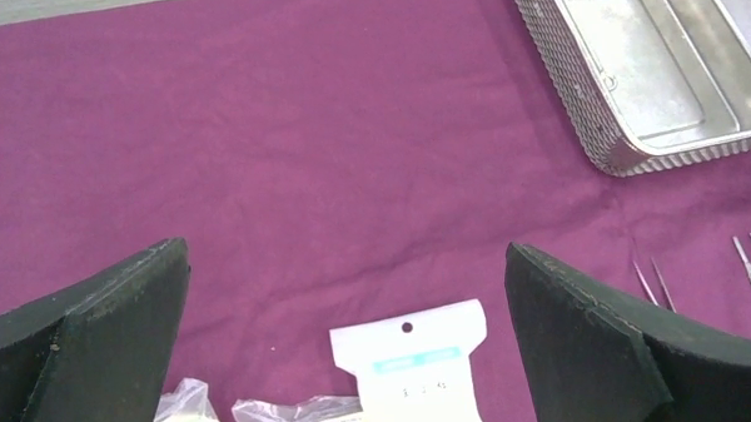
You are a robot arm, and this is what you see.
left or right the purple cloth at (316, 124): Left.
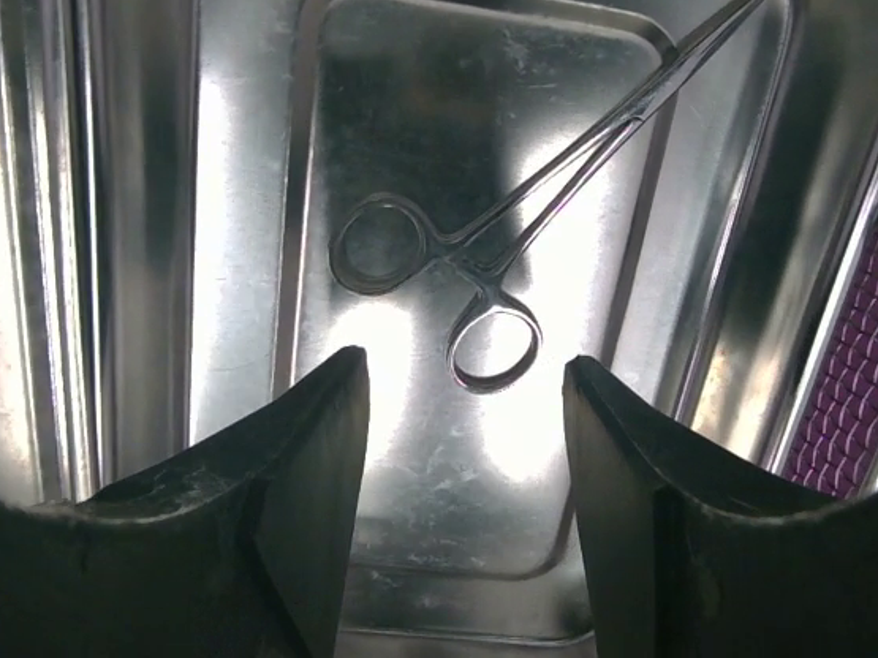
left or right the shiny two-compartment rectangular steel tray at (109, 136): Left.
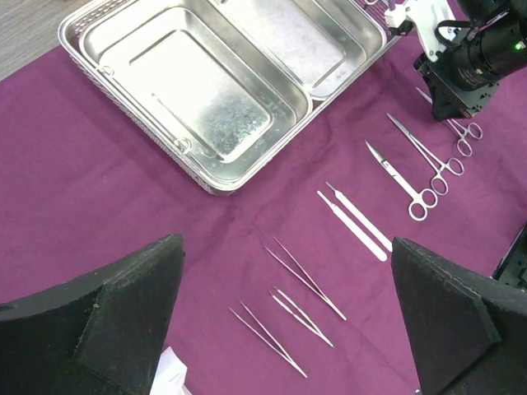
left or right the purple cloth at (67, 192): Left.
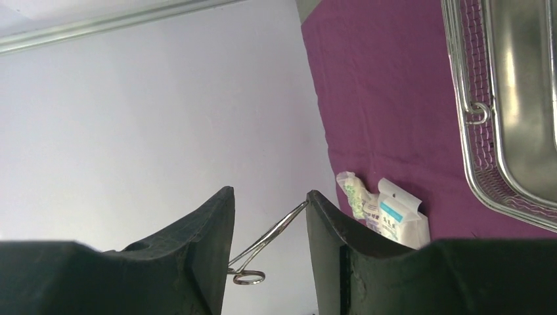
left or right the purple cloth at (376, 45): Right.
